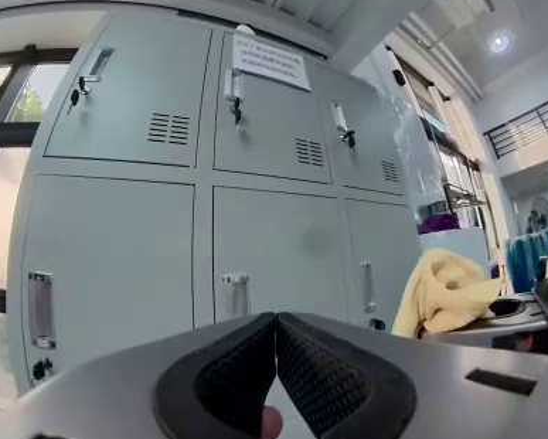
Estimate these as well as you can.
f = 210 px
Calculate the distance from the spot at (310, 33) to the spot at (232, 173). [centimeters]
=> They're about 159.0 centimeters apart.
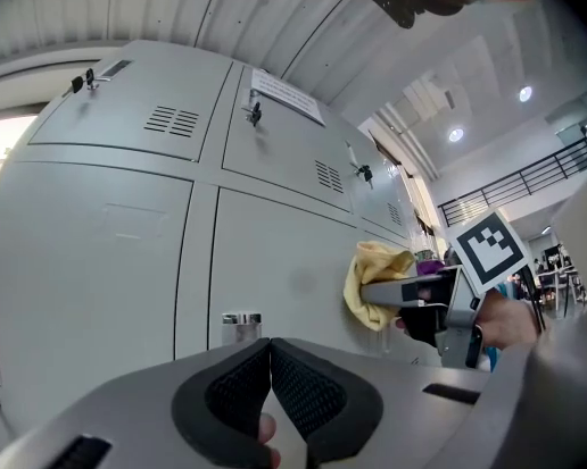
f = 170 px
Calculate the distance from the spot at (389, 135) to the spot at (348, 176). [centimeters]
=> They're about 544.0 centimeters apart.
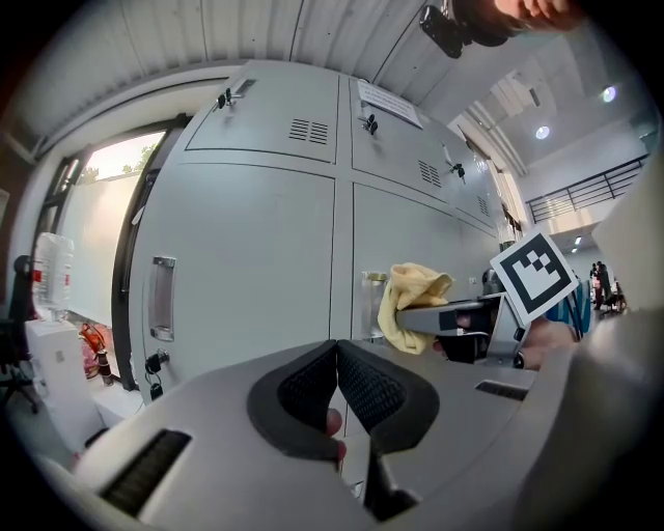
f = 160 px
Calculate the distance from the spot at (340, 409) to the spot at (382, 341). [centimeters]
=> They're about 12.2 centimeters apart.
